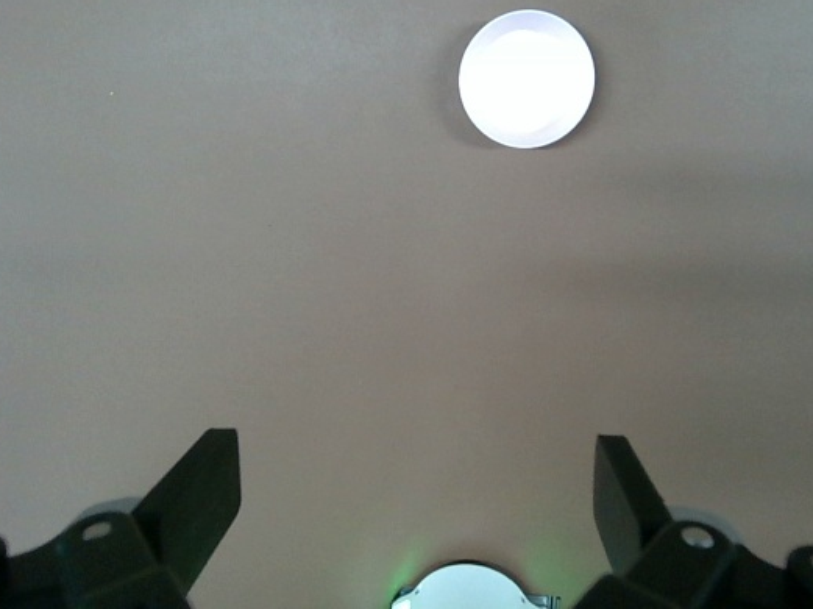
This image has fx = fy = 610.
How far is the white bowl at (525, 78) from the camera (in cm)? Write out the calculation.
Real size ≈ 12.3 cm
Edges: (526, 10), (526, 147)
Size in pixels = 147 − 10 = 137 px
Distance = focal length × real size / size in pixels = 610 × 12.3 / 137 = 54.8 cm
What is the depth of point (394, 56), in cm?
57.8
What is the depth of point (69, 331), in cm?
66.2
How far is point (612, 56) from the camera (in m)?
0.56
